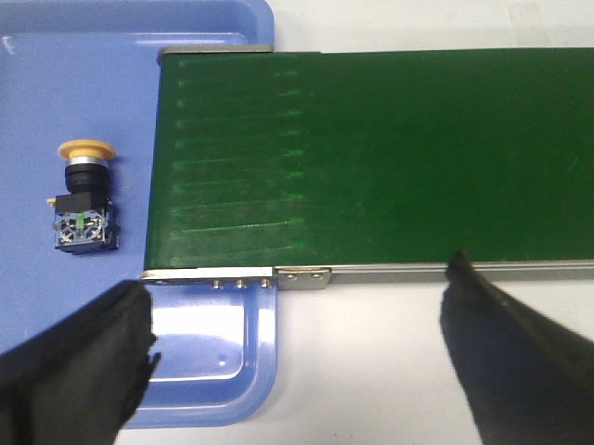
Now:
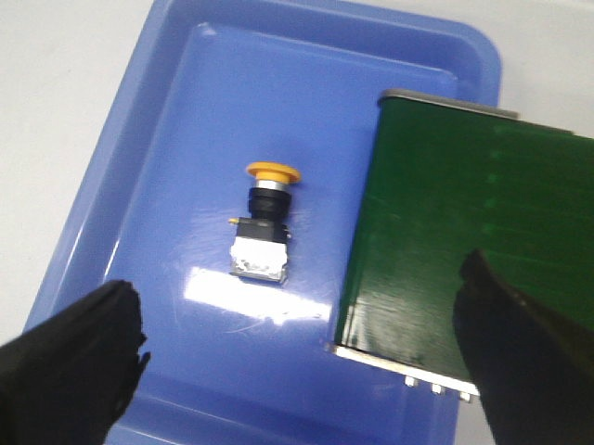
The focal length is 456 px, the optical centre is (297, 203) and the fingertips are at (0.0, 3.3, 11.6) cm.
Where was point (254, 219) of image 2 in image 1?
[71, 195]
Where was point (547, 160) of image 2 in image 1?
[302, 77]
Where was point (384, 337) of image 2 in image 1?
[190, 253]
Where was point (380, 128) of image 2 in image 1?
[162, 82]
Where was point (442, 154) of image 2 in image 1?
[215, 91]
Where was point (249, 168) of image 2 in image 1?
[59, 150]
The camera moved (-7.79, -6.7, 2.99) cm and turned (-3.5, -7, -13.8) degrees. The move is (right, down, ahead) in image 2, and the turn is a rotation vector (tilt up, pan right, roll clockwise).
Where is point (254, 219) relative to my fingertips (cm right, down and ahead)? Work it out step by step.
Same point in image 1: (71, 195)
Lens distortion: small
Corrected for the turn = (71, 195) rotated by (3.5, 7, 13.8) degrees = (146, 123)
Parallax in x = 146 - 254 = -108 px
Pixels from centre = 146 - 297 = -151 px
Depth = (focal length * move right - pixels from centre * move ahead) / parallax = (456 * (-7.79) - (-151) * 2.99) / (-108) = (-3552.24 - (-451.49)) / (-108) = -3100.75 / (-108) = 28.7 cm
Right of the camera = (x - centre x) * depth / focal length = (254 - 297) * 28.7 / 456 = -2.7 cm
Down from the camera = (y - centre y) * depth / focal length = (219 - 203) * 28.7 / 456 = 1.0 cm
From the fingertips = (right, down, depth) - fingertips = (-2.7, 1.0, 28.7) - (0.0, 3.3, 11.6) = (-2.7, -2.3, 17.1) cm
If I closed now, would that point be between the fingertips? no
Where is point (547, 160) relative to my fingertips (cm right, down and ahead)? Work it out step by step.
Same point in image 1: (302, 77)
Lens distortion: small
Corrected for the turn = (302, 77) rotated by (3.5, 7, 13.8) degrees = (393, 57)
Parallax in x = 393 - 547 = -154 px
Pixels from centre = 393 - 297 = 96 px
Depth = (focal length * move right - pixels from centre * move ahead) / parallax = (456 * (-7.79) - 96 * 2.99) / (-154) = (-3552.24 - 287.04) / (-154) = -3839.28 / (-154) = 24.9 cm
Right of the camera ~ 13.5 cm
Down from the camera ~ -2.3 cm
From the fingertips = (right, down, depth) - fingertips = (13.5, -2.3, 24.9) - (0.0, 3.3, 11.6) = (13.5, -5.6, 13.3) cm
If I closed now, would that point be between the fingertips? no
